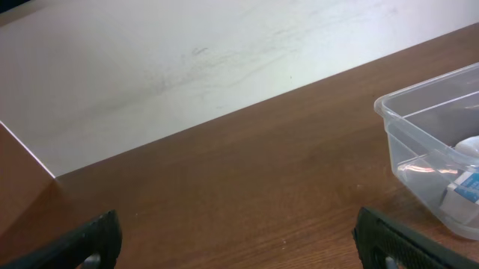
Would a 10 centimeters advance of the TCP along its approach vector fall short of the container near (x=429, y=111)? Format: JSON
Answer: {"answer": true}
In which direction and by how much should the end effector translate sideways to align with the container (centimeters)? Format: JSON Count right as positive.
Answer: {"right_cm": 22}
